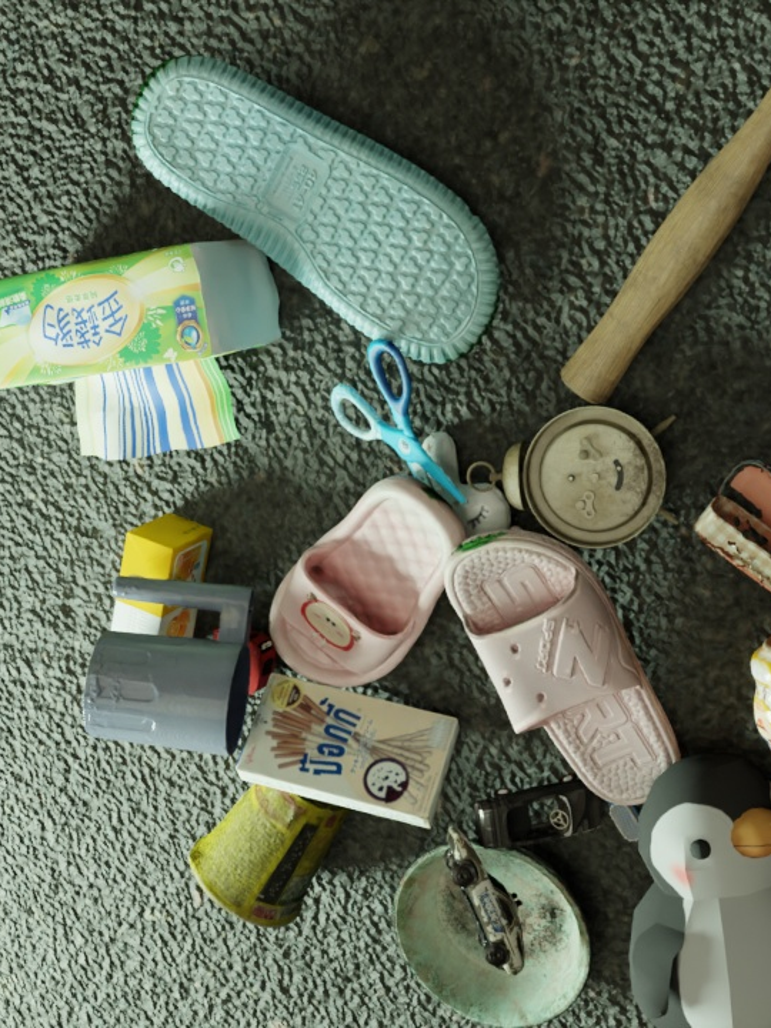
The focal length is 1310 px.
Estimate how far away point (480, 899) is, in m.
0.923
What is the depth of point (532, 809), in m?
0.927
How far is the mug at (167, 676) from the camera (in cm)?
95.7
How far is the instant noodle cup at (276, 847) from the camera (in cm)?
101.6
